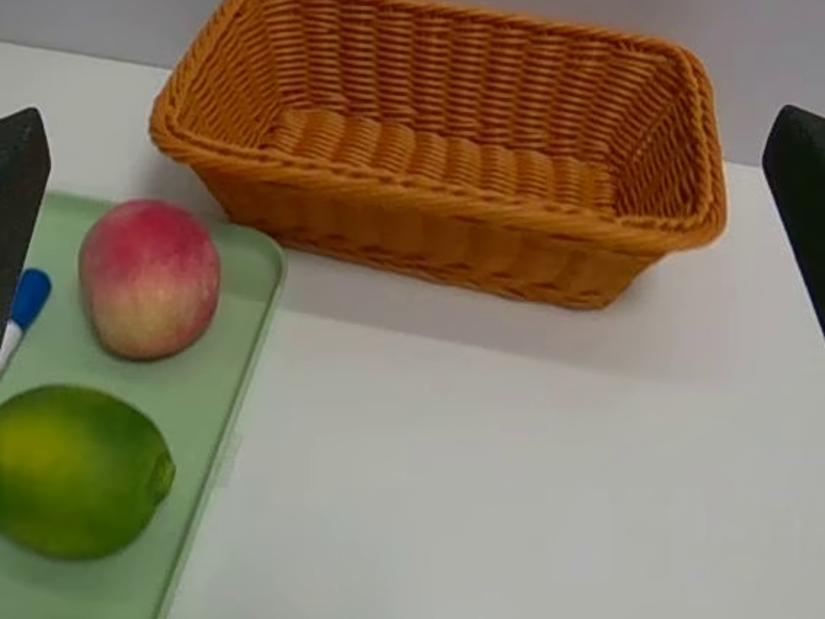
Question: Is a small cleared corner of the counter enough for the peach if it's enough for the basket near (460, 146)?
Answer: Yes.

Question: Would the lime have a smaller row number than the peach in an image array where row 0 is the top?
Answer: No.

Question: Would the NumPy slice img[:, img.shape[1] // 2:] include the peach?
Answer: No.

